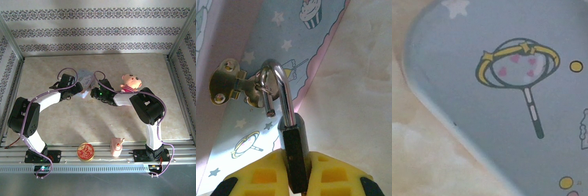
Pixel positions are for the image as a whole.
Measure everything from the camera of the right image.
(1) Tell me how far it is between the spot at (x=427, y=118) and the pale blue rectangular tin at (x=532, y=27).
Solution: ~3.1in
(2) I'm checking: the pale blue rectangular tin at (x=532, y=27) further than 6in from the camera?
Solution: no
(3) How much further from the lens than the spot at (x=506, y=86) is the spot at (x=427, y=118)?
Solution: ~2.4in
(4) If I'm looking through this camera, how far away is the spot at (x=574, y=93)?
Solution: ~3.4in
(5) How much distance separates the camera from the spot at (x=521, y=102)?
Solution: ~3.3in
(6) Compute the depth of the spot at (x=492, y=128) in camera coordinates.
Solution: ~3.3in
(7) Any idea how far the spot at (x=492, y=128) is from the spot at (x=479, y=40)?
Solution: ~0.9in
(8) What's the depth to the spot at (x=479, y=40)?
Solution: ~3.2in
